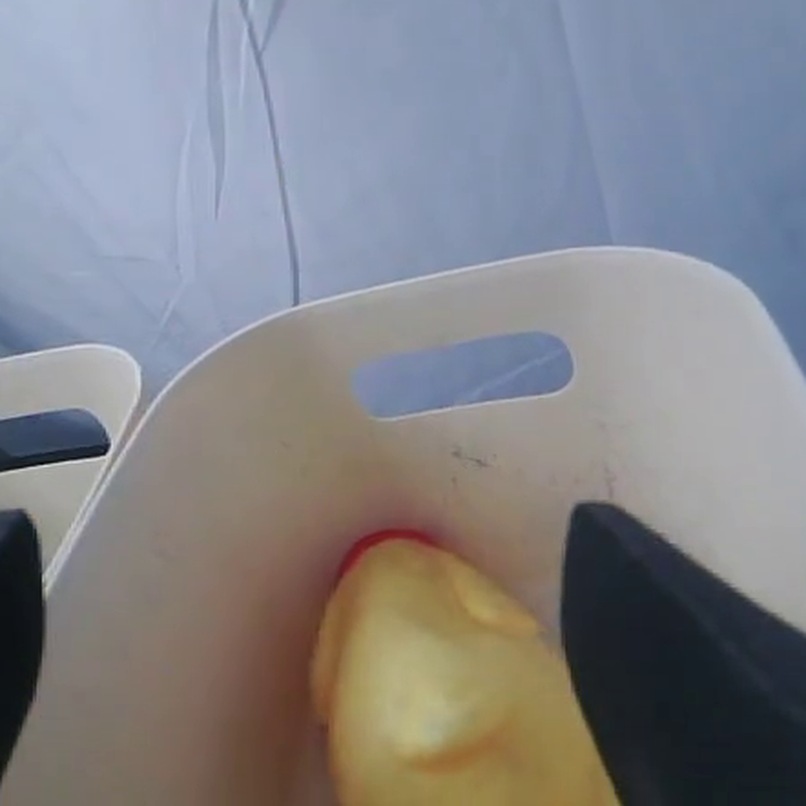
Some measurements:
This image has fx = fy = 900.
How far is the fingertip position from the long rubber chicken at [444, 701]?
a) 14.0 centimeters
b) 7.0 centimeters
a
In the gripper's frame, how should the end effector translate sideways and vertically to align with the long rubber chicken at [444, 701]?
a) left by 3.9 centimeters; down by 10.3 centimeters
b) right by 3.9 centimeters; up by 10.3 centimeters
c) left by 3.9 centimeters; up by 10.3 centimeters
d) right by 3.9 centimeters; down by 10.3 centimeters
d
